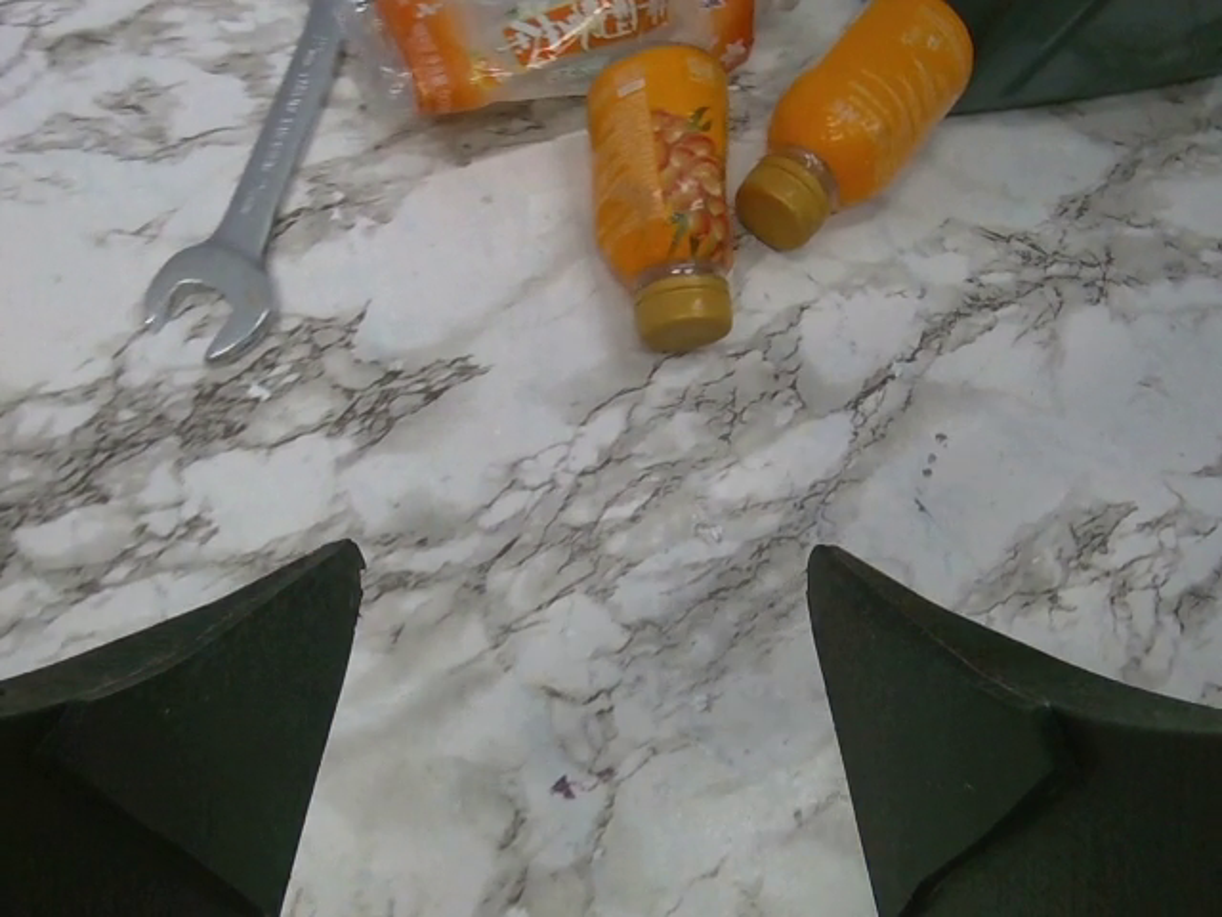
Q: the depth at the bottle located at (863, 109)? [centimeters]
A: 31.4 cm.
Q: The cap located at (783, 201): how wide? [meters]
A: 0.038 m.
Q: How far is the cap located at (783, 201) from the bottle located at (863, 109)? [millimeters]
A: 50 mm.
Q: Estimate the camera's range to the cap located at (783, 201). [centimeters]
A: 32.0 cm.
